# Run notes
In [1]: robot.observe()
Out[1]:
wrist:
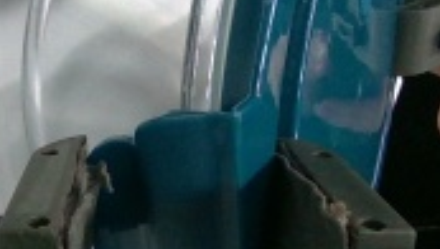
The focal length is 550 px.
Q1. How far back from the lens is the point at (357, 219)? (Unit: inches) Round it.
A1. 3

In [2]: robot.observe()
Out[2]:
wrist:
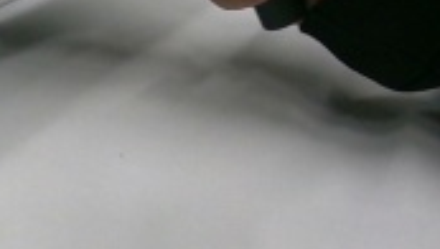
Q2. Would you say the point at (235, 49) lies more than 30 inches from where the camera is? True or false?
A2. false

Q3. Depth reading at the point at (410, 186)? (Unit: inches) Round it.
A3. 12

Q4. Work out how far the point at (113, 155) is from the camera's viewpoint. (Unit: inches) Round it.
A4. 10

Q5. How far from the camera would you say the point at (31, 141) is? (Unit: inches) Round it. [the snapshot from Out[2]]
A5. 9

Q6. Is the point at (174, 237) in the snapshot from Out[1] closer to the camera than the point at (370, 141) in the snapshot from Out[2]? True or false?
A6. true

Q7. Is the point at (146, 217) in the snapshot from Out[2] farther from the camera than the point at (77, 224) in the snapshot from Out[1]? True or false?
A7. true

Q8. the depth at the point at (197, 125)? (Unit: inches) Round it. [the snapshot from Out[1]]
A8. 4

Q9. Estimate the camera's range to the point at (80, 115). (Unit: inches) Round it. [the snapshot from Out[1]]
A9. 7

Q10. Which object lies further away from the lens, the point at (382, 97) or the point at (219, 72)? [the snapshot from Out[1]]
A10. point at (382, 97)

